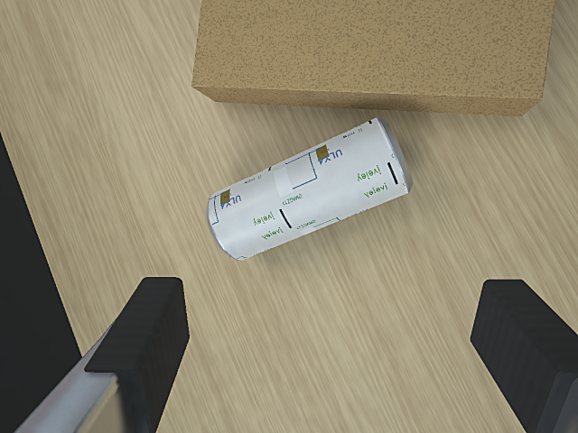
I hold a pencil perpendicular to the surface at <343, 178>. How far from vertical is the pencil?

Approximately 11 degrees.

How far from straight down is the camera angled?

Approximately 16 degrees.

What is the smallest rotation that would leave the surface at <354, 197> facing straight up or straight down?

Approximately 42 degrees.

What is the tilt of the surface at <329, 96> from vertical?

Approximately 0 degrees.

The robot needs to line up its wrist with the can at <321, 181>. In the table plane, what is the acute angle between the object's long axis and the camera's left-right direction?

Approximately 22 degrees.

